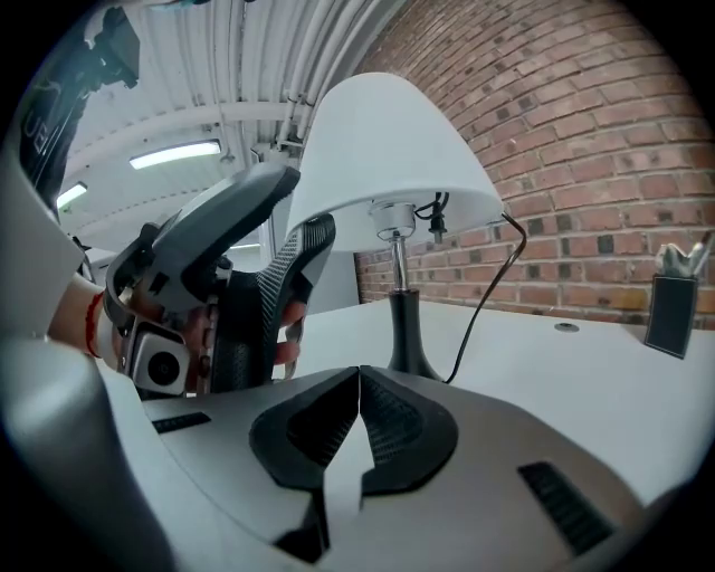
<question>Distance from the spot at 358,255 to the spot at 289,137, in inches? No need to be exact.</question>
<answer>They're about 70 in apart.</answer>
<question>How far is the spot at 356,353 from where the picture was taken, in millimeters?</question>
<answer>Maybe 337 mm.</answer>
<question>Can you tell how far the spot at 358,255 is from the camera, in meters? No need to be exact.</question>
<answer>The spot at 358,255 sits about 1.18 m away.</answer>
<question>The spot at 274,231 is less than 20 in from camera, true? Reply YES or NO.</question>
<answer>NO.</answer>
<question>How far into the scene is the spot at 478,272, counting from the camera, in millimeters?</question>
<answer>It's 483 mm away.</answer>
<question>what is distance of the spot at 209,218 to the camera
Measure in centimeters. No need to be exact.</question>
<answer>Somewhere near 7 cm.</answer>
